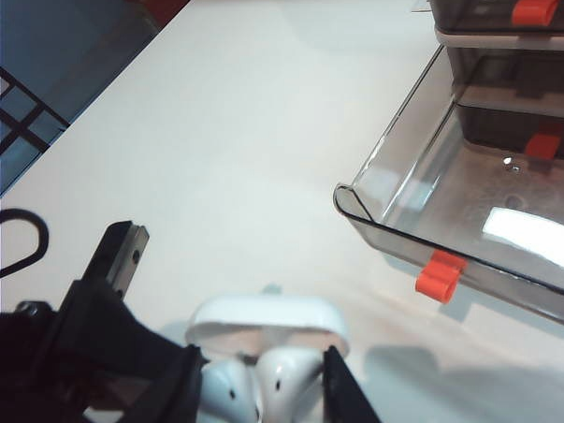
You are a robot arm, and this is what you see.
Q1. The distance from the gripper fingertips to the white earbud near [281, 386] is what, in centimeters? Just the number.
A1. 1

